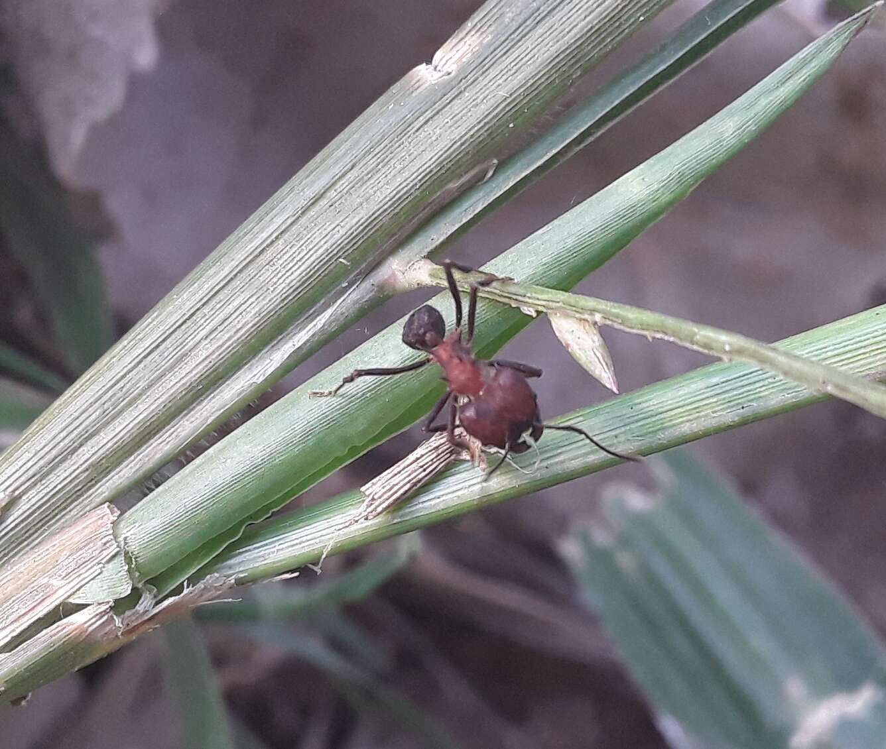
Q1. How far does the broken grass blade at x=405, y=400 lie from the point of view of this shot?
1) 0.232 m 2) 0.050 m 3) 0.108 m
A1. 2

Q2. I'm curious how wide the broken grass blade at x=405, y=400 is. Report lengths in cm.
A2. 0.4 cm

